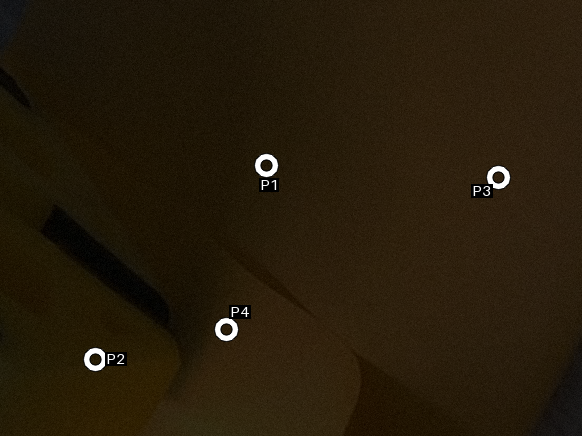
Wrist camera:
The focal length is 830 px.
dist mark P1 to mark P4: 0.8 inches
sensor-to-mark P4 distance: 4.1 inches
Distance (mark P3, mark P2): 1.8 inches
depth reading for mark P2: 3.3 inches
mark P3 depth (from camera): 3.3 inches
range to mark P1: 4.0 inches
